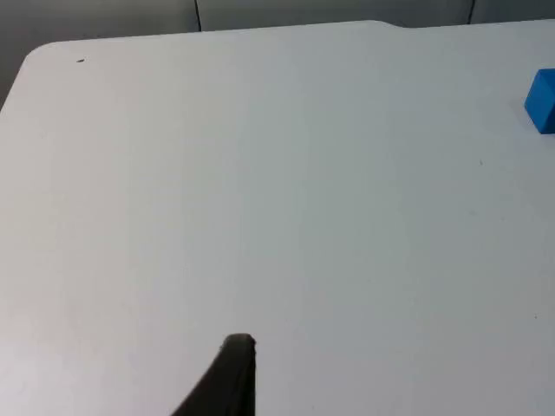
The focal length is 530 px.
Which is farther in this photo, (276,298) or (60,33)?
(60,33)

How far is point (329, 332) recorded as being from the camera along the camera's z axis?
442 millimetres

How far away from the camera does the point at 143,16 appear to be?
80.2cm

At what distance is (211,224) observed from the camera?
0.53 meters

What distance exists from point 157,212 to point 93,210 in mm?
67

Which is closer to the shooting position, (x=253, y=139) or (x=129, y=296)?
(x=129, y=296)

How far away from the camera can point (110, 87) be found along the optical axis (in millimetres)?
685

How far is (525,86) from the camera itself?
645 mm

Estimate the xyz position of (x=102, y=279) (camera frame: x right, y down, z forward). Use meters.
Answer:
(-0.162, 0.056, 0.488)

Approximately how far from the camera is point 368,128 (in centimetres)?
60.8

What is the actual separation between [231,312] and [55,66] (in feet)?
1.54

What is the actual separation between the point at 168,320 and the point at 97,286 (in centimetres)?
7.8

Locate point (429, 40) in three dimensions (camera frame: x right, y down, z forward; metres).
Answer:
(0.200, -0.238, 0.720)

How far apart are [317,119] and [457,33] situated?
0.26 metres

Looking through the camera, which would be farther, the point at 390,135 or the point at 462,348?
the point at 390,135

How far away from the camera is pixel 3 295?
1.579ft

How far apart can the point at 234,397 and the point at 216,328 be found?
1.236 feet

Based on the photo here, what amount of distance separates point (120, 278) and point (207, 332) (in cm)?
10.2

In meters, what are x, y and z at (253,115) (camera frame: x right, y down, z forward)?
(-0.032, -0.122, 0.633)

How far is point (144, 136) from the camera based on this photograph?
61.8 centimetres

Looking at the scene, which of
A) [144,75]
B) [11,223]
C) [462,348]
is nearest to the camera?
[462,348]

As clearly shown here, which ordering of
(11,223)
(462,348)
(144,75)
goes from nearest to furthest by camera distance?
1. (462,348)
2. (11,223)
3. (144,75)

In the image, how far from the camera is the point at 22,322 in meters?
0.46
